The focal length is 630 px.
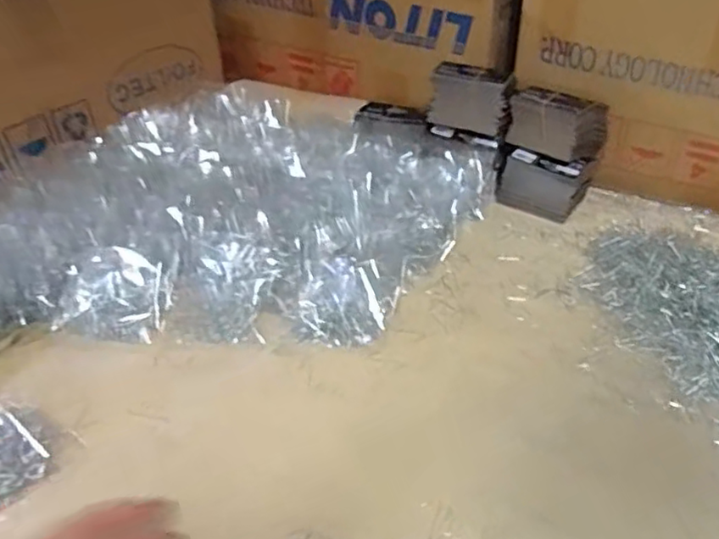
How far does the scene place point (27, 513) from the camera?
0.48 meters

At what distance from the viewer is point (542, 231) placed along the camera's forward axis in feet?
2.45

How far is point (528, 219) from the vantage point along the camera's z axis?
76.8cm

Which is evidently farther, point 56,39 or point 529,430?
point 56,39

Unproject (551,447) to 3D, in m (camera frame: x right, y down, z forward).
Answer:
(0.162, 0.149, 0.499)

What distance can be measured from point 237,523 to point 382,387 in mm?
165

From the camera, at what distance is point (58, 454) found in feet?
1.70

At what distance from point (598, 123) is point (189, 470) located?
580 millimetres

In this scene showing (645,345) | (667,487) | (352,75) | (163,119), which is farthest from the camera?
(352,75)

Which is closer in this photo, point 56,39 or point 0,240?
point 0,240

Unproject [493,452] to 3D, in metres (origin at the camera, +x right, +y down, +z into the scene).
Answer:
(0.111, 0.151, 0.496)

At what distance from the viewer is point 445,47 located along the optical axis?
0.86 metres

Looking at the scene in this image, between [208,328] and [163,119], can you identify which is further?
[163,119]

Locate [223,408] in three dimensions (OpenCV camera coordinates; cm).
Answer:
(-11.0, 11.9, 55.0)

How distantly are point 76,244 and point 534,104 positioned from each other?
0.52 meters

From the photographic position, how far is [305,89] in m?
1.00

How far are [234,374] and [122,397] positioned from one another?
0.09 metres

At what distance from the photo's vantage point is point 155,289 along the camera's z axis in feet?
2.13

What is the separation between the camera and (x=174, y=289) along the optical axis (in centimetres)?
65.3

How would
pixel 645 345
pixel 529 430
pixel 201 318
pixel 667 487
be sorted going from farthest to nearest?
pixel 201 318
pixel 645 345
pixel 529 430
pixel 667 487

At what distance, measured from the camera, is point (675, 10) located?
672 millimetres

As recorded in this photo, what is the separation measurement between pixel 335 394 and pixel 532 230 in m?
0.34

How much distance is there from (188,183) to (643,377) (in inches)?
21.59
